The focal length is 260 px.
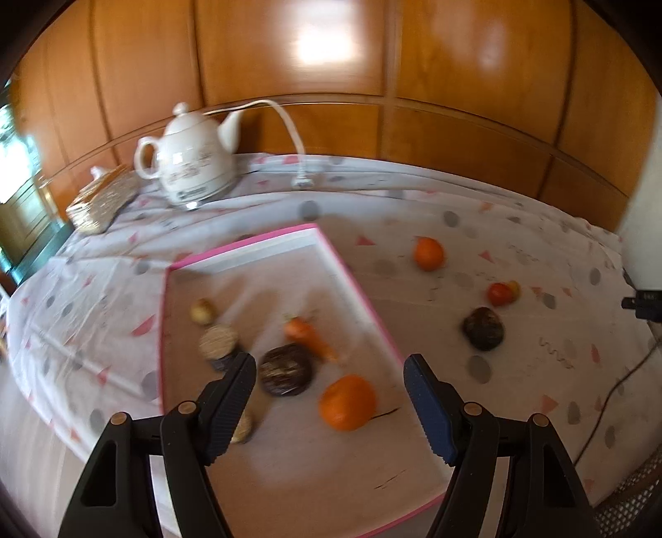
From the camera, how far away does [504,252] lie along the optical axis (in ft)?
1.07

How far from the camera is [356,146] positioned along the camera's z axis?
0.45 m

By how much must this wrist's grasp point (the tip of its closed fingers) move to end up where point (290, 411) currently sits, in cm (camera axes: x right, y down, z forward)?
(-3.0, 6.2, 5.2)

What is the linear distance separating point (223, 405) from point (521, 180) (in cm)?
63.1

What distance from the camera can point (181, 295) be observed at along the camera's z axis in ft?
0.85

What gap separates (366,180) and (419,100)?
0.19m

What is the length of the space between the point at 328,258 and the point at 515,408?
0.25 m

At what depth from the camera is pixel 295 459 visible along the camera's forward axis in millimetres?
156

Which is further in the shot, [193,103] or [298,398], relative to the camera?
[193,103]

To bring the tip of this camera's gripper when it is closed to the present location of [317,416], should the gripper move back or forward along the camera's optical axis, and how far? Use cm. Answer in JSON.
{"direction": "forward", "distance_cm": 4.9}

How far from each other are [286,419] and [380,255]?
21.8cm

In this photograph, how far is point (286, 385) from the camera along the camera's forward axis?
0.18 m

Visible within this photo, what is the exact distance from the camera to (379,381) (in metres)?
0.20

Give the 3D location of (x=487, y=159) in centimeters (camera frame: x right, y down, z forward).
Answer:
(32.6, -26.5, 39.8)

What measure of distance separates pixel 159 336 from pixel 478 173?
59.6 centimetres

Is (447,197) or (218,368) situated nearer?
(218,368)

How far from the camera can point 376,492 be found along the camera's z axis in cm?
13.7

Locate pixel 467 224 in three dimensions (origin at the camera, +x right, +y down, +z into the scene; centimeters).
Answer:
(22.4, -10.3, 35.9)

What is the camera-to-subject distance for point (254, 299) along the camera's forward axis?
0.843 feet

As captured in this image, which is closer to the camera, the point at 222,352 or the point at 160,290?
the point at 222,352

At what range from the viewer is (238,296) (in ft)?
0.85

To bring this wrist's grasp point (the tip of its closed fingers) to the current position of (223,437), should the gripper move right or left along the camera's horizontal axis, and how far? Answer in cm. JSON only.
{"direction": "left", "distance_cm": 3.5}

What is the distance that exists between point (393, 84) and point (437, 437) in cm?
50.6

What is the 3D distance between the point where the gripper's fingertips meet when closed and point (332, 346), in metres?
0.09

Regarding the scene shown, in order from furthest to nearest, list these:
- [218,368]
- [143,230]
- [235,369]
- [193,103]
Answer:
[193,103] > [143,230] > [218,368] > [235,369]

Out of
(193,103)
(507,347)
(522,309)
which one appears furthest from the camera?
(193,103)

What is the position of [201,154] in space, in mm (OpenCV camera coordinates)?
(-215, -225, 347)
